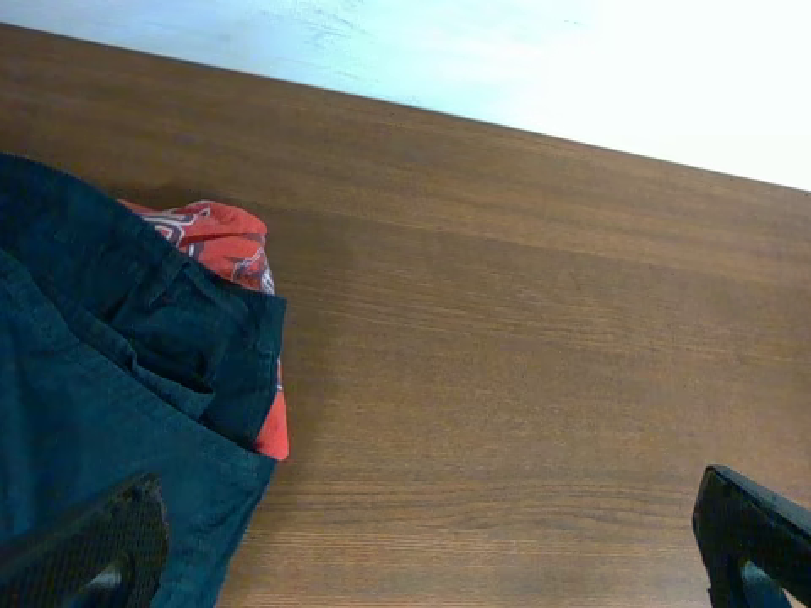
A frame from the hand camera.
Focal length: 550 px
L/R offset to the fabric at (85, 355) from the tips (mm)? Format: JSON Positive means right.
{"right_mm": -197}

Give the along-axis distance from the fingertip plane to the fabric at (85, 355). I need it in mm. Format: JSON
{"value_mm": 193}

